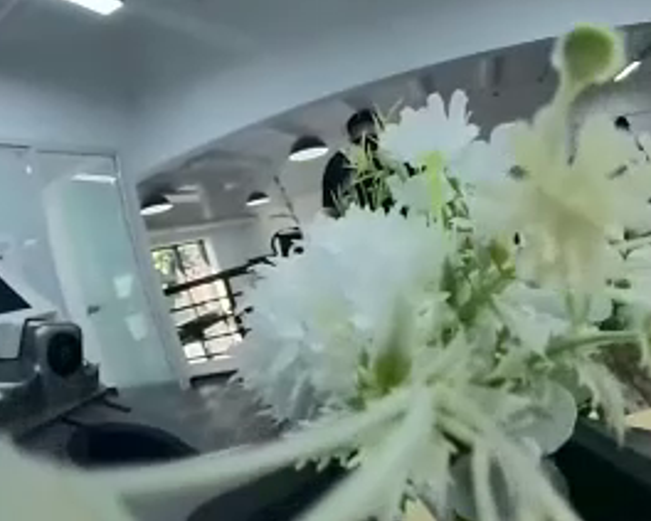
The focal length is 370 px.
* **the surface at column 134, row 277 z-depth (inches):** 153
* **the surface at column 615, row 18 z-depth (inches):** 84
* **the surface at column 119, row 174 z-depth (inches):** 149
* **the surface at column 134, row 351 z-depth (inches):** 159
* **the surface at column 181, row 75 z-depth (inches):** 143
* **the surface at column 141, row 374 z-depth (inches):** 160
